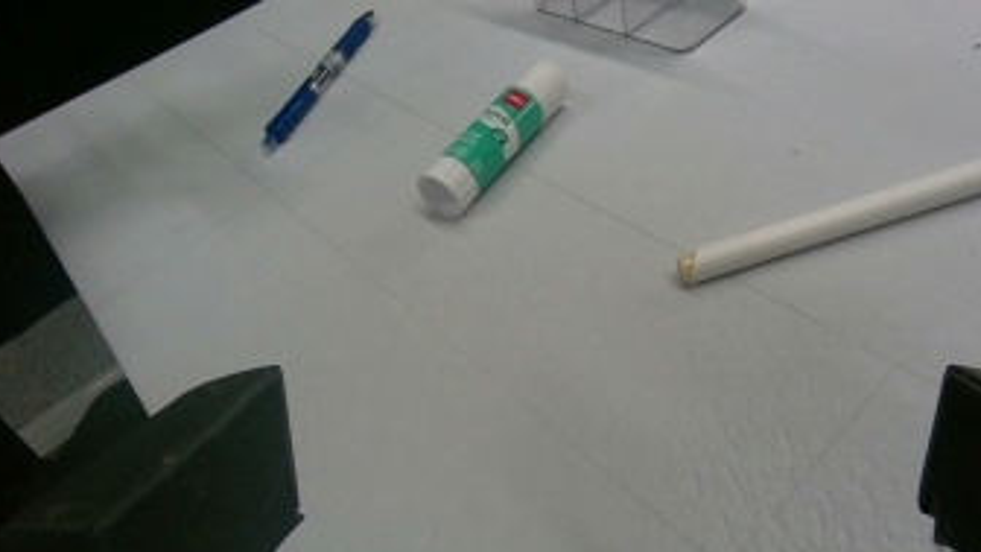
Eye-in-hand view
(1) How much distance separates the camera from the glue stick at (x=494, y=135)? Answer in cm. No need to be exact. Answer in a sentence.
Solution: The glue stick at (x=494, y=135) appears at a camera distance of 30 cm.
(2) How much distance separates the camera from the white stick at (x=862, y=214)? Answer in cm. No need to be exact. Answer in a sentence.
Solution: The white stick at (x=862, y=214) appears at a camera distance of 24 cm.
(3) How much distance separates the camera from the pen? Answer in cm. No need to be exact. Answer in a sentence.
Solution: The pen appears at a camera distance of 40 cm.
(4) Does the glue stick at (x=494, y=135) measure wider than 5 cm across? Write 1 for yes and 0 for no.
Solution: 0
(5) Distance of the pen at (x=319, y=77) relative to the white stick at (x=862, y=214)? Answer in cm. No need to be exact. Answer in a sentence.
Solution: The straight-line distance between the white stick at (x=862, y=214) and the pen is 33 cm.
